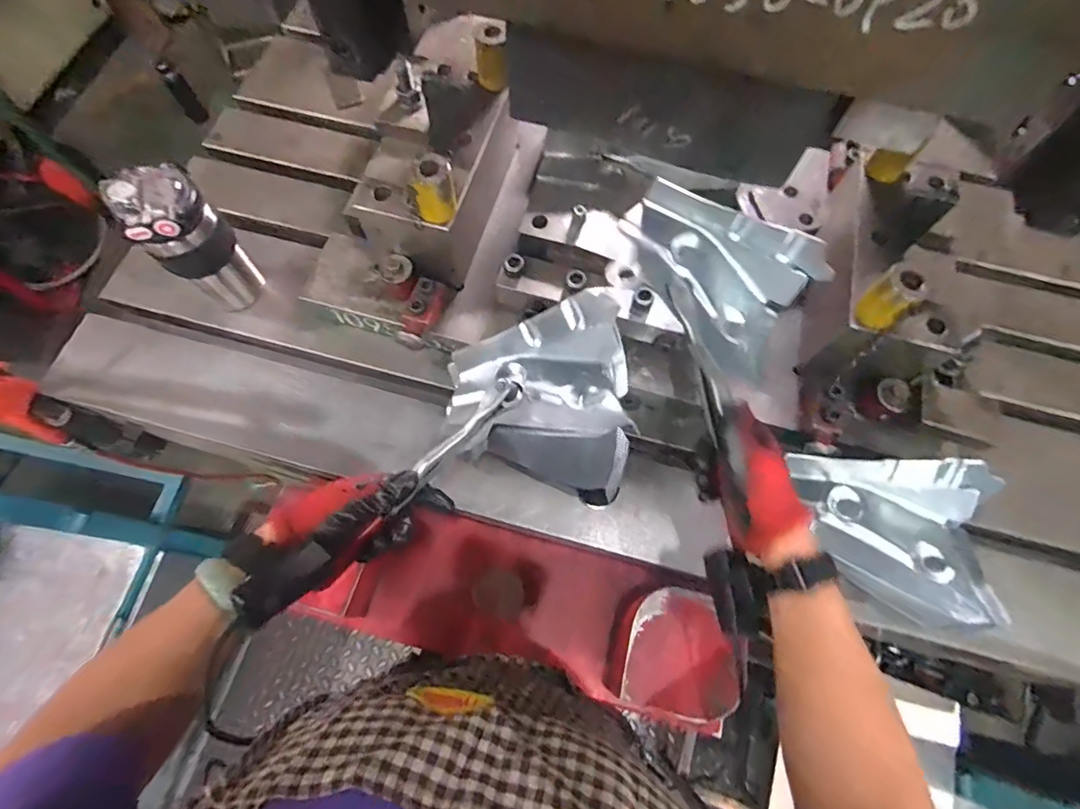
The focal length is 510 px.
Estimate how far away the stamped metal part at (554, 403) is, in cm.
53.7
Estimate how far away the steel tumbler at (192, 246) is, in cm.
58.1
